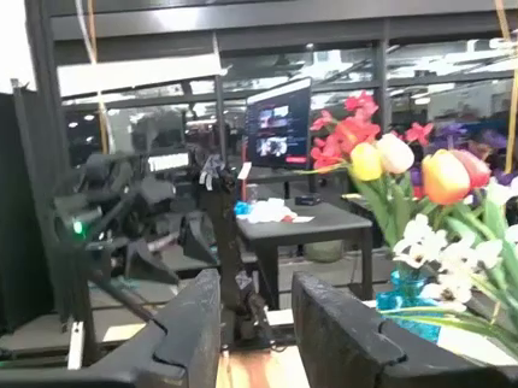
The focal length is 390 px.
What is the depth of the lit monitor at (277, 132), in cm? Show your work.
True size: about 29.3 cm
Opposite edges: (276, 166), (279, 89)
Size in pixels = sqrt((279 - 276)^2 + (166 - 89)^2) = 77 px
Depth = focal length * true size / size in pixels = 390 * 29.3 / 77 = 148.4 cm
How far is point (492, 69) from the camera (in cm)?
361.0
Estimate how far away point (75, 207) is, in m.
0.546
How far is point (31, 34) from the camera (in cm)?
71.9
